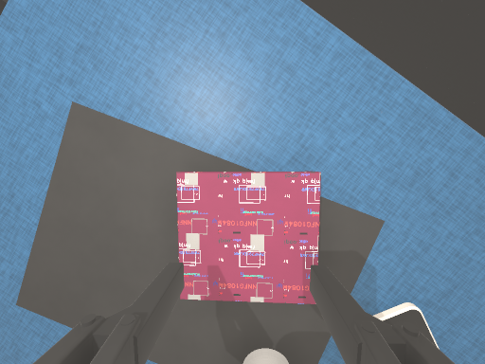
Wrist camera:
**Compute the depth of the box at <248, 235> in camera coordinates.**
16.3 cm

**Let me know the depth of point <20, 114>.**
19.4 cm

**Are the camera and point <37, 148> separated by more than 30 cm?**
Nope

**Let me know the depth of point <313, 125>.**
17.8 cm

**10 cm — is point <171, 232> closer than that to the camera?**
Nope

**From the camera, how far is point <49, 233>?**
20.1 cm

